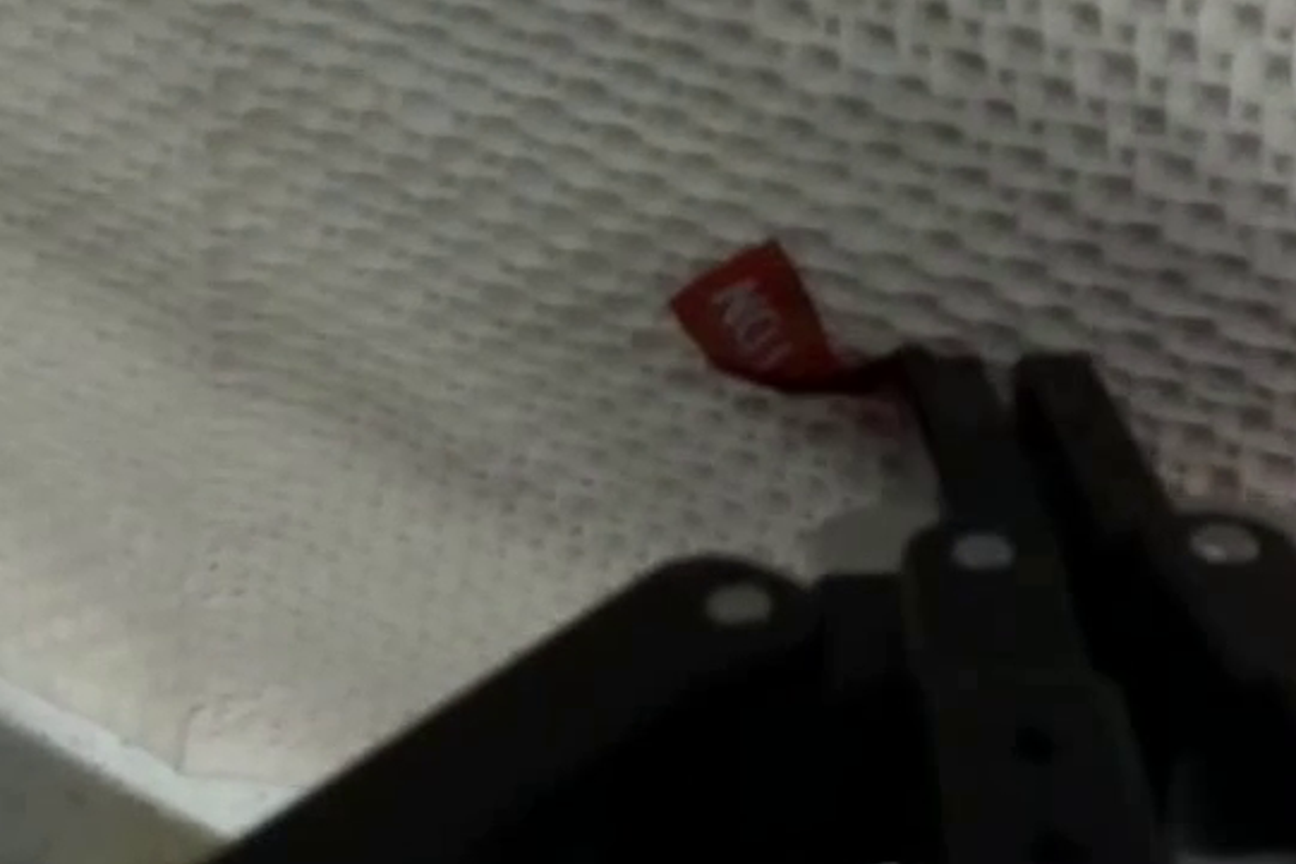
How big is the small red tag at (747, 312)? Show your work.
Actual size ≈ 1.6 cm
Edges: (719, 263), (794, 391)
Size in the image = √((794 − 719)² + (391 − 263)²) = 148 px
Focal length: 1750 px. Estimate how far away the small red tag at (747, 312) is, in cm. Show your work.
Distance = focal length × actual size ÷ size in the image = 1750 × 1.6 ÷ 148 = 18.9 cm
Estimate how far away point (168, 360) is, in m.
0.213
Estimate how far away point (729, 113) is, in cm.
17.0
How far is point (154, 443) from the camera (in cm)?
22.3
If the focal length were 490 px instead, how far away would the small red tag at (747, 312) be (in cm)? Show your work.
Distance = focal length × actual size ÷ size in the image = 490 × 1.6 ÷ 148 = 5.3 cm
